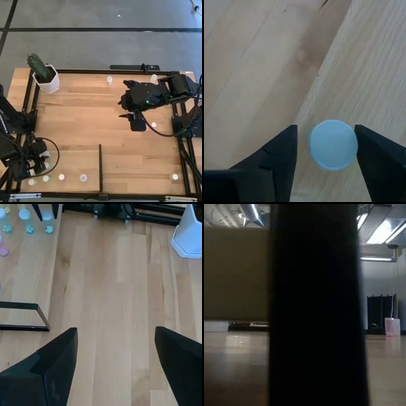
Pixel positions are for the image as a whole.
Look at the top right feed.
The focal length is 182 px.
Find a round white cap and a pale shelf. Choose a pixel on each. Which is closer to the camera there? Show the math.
Round white cap: pixel (334, 144), depth ≈ 9.1 cm
Pale shelf: pixel (396, 73), depth ≈ 17.3 cm
Depths: 9.1 < 17.3
Closer: round white cap
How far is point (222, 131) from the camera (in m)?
0.20
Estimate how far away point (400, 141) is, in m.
0.17
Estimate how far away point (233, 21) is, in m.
0.21
